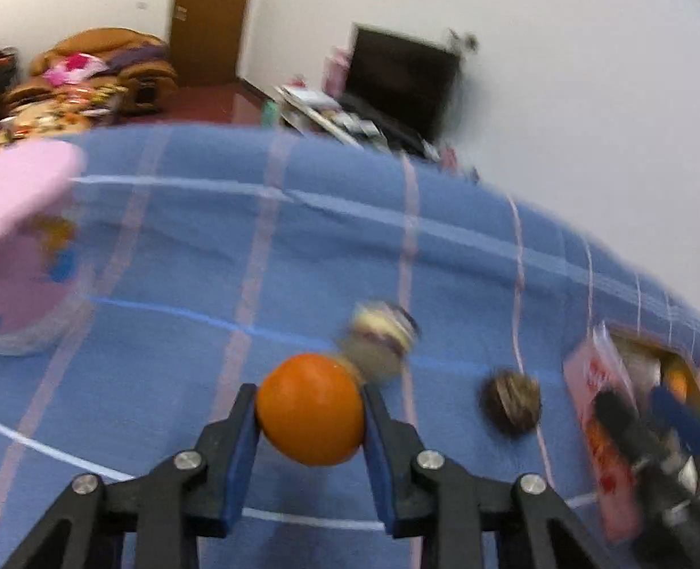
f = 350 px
The camera's distance to the spot at pixel (489, 185) comes out to 136.5 cm.
Measured point to point, the spot at pixel (447, 507) and the spot at pixel (557, 203) are 135.3 cm apart.
The spot at pixel (213, 44) lies at a distance from the spot at pixel (489, 185) of about 352.1 cm.
By my estimate, the spot at pixel (447, 507) is 6.1 cm from the camera.
The camera is separated from the spot at pixel (213, 44) by 304.7 cm.
The spot at pixel (51, 320) is at a depth of 12.5 cm.
